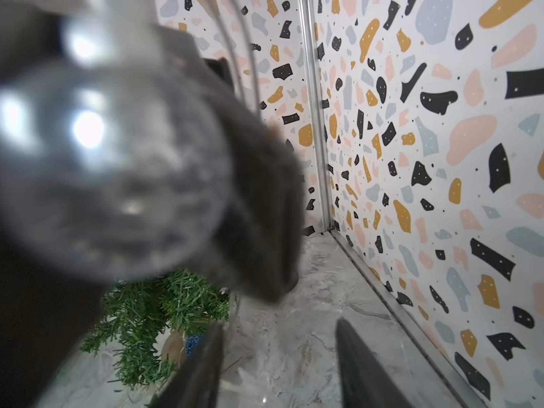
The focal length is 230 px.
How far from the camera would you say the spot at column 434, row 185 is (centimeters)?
33.6 centimeters
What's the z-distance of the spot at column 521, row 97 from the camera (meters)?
0.210 meters
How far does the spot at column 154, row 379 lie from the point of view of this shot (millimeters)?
319 millimeters
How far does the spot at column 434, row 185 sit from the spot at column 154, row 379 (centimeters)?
47.6 centimeters
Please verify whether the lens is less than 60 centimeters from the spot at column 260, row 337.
yes
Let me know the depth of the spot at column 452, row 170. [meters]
0.300 meters
